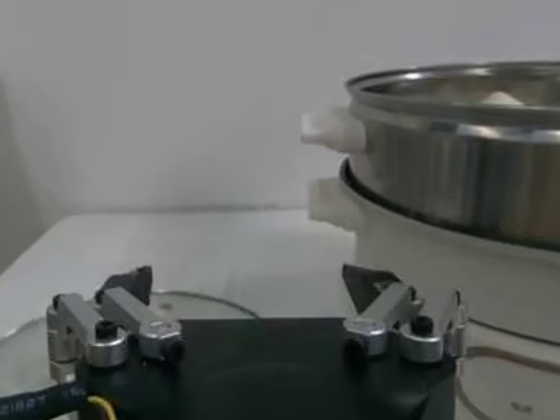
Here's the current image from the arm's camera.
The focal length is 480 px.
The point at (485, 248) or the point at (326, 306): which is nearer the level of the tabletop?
point at (326, 306)

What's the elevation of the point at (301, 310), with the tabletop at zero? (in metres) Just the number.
0.000

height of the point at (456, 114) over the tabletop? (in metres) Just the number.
0.214

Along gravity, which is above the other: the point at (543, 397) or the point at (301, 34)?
point at (301, 34)

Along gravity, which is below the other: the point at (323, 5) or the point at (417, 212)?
point at (417, 212)

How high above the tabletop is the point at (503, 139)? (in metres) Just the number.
0.203

